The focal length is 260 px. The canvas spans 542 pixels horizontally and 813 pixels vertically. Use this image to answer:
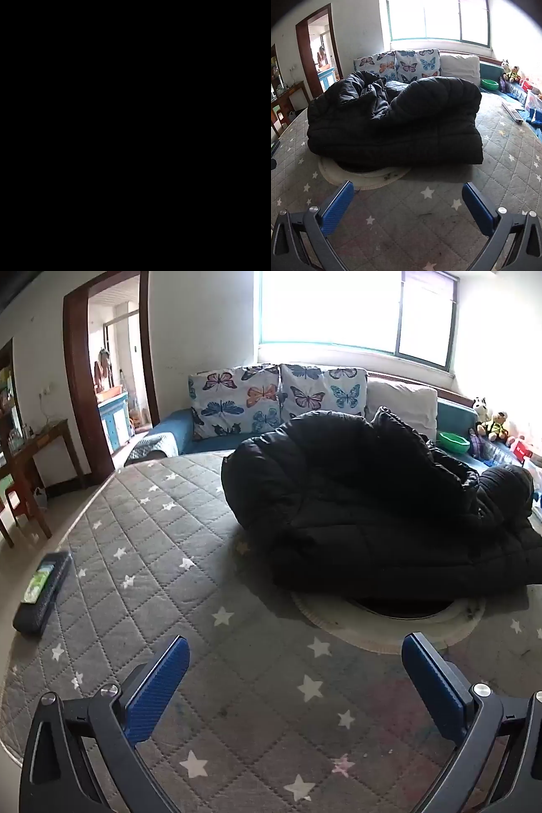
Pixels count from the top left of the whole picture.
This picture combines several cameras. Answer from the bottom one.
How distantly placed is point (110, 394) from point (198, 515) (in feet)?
9.820

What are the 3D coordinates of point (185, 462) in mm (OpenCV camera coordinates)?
(-198, -181, 548)

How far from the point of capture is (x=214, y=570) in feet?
1.004

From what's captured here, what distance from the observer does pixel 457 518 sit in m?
0.208

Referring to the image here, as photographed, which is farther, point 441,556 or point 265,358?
point 265,358

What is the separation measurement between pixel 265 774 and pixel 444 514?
289mm

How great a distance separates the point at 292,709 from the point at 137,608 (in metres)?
0.205

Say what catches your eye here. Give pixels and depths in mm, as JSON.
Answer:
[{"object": "pale round mat", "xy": [382, 629], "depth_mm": 236}]

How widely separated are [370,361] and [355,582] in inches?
97.05

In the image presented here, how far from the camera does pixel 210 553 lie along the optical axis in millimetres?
329

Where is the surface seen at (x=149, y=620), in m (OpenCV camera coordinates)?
(-0.139, 0.085, 0.258)

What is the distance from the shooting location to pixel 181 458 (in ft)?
1.862

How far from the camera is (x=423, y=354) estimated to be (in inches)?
68.39

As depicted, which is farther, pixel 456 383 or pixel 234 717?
pixel 456 383

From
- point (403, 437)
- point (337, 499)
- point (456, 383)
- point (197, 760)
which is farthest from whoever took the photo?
point (456, 383)

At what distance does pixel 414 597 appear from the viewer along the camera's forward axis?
237 mm

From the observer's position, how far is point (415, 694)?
0.181m

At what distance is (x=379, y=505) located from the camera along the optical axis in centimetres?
26.6
